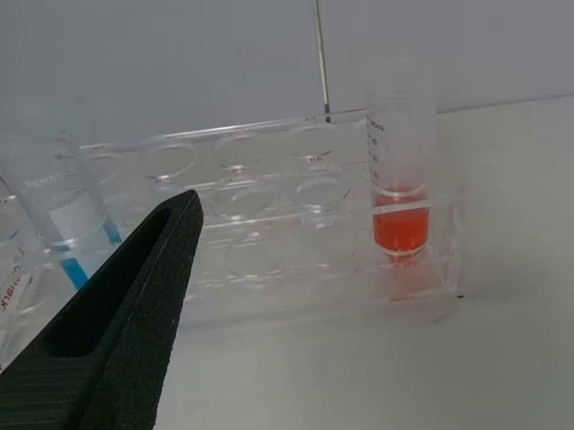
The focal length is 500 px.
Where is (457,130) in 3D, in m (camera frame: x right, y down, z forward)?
(0.137, -0.068, 0.387)

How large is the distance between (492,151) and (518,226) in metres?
0.08

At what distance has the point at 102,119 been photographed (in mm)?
389

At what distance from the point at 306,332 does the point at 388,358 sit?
0.05 metres

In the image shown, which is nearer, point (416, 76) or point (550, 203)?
point (550, 203)

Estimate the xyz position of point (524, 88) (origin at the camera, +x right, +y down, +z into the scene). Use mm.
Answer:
(193, -104, 383)

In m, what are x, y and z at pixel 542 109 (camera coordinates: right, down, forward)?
(0.215, -0.089, 0.392)

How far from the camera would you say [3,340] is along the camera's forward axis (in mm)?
283

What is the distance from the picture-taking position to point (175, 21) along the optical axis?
341mm

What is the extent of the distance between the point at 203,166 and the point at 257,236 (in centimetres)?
9.7

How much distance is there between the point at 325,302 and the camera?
0.908 ft

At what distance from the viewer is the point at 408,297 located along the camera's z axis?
27.1 cm

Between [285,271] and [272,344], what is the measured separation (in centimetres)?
4.6

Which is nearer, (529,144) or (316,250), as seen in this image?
(316,250)

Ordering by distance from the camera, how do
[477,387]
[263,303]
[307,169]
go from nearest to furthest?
[477,387] < [263,303] < [307,169]

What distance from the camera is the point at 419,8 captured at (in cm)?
33.6

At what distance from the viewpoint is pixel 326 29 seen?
34.6 centimetres

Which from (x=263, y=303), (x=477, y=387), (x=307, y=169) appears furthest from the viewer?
(x=307, y=169)

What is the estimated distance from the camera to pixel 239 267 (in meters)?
0.30

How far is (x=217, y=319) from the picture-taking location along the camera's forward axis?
0.28 m

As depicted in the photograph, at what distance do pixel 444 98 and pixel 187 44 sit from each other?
0.20m

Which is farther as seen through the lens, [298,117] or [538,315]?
[298,117]

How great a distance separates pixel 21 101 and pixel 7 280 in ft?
0.48
